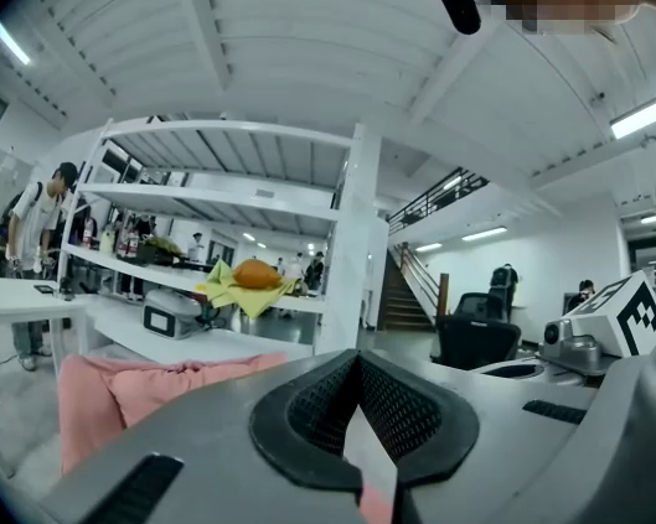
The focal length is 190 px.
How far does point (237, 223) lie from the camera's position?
52.36 inches

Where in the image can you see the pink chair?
[114,390]

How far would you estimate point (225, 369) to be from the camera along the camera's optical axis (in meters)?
0.443

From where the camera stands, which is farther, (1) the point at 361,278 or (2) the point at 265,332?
(2) the point at 265,332

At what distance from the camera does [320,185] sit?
139.0cm

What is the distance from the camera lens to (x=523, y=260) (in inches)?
90.31

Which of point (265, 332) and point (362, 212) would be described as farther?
point (265, 332)

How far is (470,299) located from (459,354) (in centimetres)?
37.3

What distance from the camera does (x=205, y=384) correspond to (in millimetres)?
377

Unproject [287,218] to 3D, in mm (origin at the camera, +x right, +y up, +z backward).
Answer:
(-234, 244, -1042)

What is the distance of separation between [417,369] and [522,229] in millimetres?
4250

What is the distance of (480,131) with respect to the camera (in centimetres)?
128.7

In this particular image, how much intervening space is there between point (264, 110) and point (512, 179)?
2.966m

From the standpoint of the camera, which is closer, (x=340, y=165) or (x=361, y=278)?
(x=340, y=165)

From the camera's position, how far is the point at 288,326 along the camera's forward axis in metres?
3.091

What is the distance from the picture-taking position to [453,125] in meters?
1.362

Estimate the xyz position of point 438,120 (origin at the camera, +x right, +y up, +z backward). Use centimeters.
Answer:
(105.0, 141.4, -137.5)

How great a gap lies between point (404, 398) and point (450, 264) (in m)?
5.055
